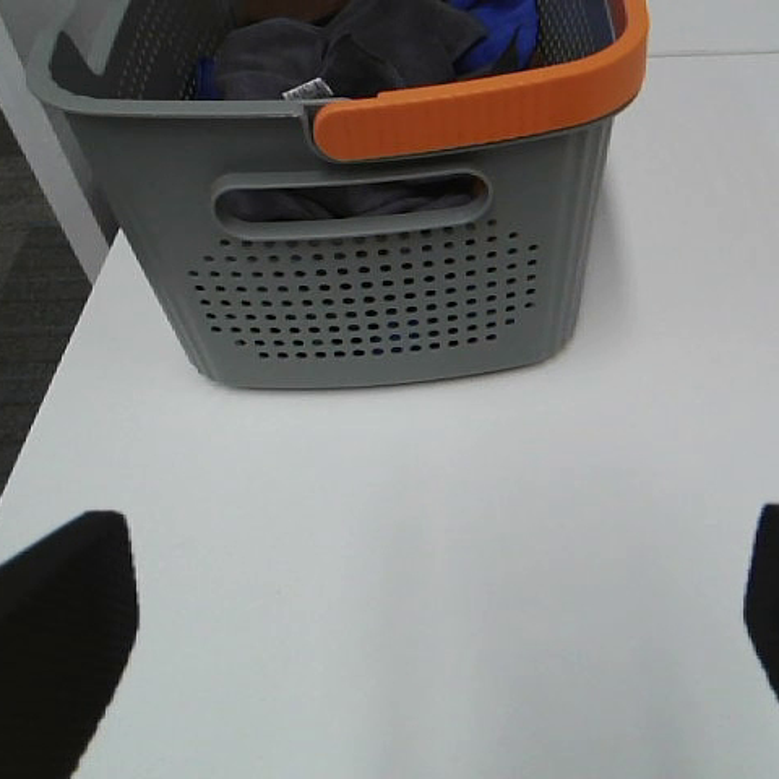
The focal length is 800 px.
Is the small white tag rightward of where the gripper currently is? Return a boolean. False
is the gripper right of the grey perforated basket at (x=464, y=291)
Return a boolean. False
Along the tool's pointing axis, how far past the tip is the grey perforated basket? ~28 cm.
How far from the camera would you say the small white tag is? ~48 cm.
